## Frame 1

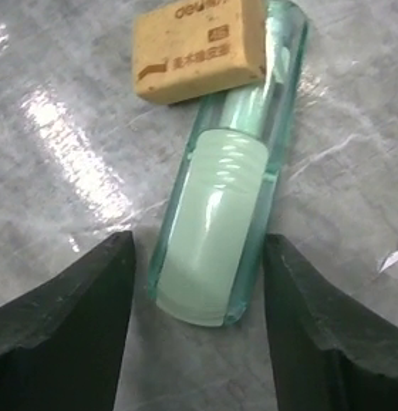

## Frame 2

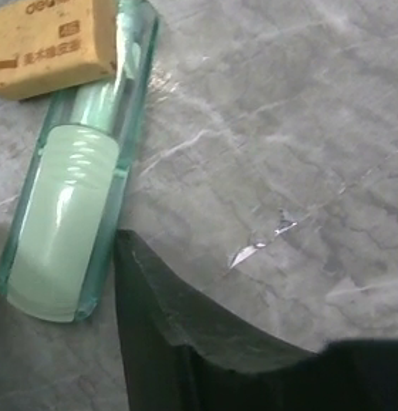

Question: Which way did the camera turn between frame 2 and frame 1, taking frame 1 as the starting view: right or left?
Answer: right

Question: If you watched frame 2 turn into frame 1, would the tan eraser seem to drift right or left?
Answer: right

